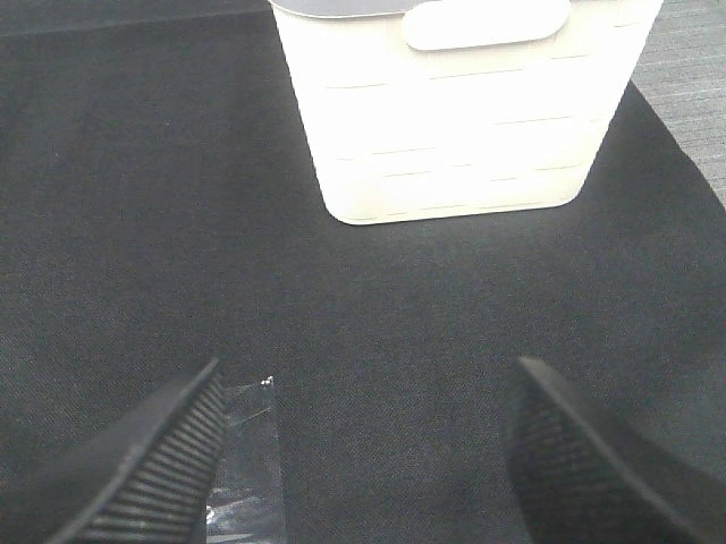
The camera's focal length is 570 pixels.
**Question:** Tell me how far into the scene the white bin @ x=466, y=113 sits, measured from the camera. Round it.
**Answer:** 0.37 meters.

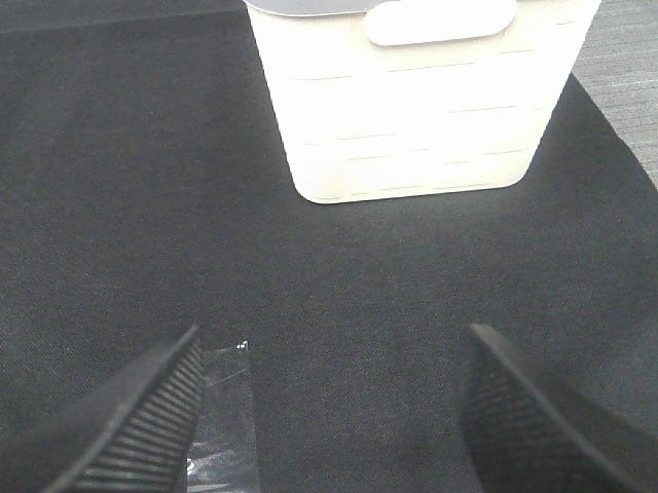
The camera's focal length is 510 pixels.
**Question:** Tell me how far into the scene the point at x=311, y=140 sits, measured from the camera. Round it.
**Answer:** 0.40 meters.

